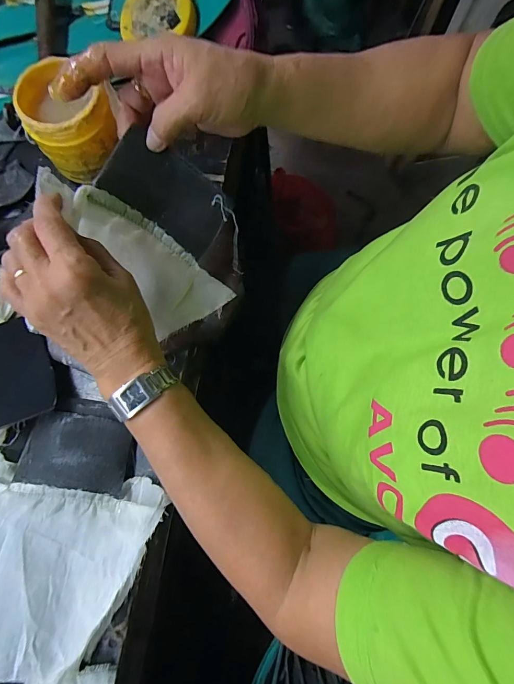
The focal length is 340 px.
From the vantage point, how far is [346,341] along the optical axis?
11.64 inches

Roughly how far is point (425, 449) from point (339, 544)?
103 mm

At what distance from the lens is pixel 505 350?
0.183 metres

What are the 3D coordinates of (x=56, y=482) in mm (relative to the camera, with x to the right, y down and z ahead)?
(-190, 135, 323)

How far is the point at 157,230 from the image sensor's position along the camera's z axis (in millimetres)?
326

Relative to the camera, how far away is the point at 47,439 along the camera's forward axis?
341 millimetres

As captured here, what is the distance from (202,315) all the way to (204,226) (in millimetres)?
89

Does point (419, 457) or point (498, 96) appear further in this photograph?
point (498, 96)

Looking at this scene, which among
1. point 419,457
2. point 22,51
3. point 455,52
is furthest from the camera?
point 22,51

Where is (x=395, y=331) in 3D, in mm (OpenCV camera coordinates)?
(100, -7, 249)

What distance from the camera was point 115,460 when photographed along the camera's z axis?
1.110 ft

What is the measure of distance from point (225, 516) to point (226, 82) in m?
0.310

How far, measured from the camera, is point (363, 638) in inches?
7.27

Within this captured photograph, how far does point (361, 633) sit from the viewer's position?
0.611ft

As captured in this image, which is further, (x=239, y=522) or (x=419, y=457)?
(x=239, y=522)

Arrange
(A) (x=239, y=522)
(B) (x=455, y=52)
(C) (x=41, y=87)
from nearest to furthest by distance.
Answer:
1. (A) (x=239, y=522)
2. (B) (x=455, y=52)
3. (C) (x=41, y=87)

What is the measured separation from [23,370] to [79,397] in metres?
0.060

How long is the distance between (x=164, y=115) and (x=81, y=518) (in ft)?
1.165

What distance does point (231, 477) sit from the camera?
253 millimetres

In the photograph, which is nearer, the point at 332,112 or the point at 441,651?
the point at 441,651

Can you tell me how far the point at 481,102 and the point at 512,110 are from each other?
0.034 metres

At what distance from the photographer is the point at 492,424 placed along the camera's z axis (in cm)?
17.0

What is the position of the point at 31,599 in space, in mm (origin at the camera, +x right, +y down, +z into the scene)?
(-198, 228, 296)
